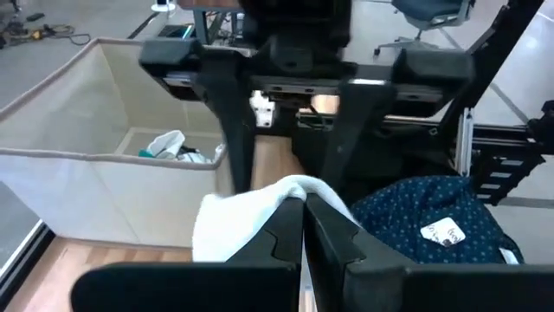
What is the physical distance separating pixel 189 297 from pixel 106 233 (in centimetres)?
47.3

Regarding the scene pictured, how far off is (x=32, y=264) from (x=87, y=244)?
0.072 meters

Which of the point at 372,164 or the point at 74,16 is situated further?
the point at 74,16

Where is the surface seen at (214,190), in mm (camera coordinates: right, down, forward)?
(-75, 37, 326)

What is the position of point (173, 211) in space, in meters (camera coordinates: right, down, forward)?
(-0.138, 0.070, 0.367)

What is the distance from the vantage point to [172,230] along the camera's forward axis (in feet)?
1.318

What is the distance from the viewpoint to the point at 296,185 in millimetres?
105

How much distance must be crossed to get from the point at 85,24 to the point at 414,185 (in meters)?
3.976

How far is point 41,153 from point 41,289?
226mm

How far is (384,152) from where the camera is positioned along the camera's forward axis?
0.519 metres

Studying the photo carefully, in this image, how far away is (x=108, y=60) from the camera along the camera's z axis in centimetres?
53.3

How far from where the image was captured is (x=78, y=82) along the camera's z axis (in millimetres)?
466

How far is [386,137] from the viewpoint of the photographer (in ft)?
1.742

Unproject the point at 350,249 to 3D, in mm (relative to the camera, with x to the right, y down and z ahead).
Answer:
(16, 21, 64)

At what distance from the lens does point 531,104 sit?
2372 millimetres

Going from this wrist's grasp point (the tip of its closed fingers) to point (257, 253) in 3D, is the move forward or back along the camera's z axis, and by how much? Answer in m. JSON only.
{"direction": "back", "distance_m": 0.048}

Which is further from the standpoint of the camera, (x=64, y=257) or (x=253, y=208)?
(x=64, y=257)

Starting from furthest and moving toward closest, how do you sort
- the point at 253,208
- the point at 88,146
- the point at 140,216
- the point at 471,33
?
the point at 471,33
the point at 88,146
the point at 140,216
the point at 253,208

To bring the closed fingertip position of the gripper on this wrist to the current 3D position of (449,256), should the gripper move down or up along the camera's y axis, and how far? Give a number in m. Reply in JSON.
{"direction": "down", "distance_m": 0.113}

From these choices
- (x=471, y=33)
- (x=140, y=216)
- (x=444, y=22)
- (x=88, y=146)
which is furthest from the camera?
(x=471, y=33)

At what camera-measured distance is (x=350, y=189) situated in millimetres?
494

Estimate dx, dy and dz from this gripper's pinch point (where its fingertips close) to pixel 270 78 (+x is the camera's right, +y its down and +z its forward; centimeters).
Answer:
(-1.5, -6.8, 6.1)

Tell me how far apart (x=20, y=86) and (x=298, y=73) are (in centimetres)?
305.0

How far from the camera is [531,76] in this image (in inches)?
106.34

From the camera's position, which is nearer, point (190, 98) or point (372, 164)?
point (190, 98)

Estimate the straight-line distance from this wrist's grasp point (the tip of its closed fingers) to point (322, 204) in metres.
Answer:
0.018
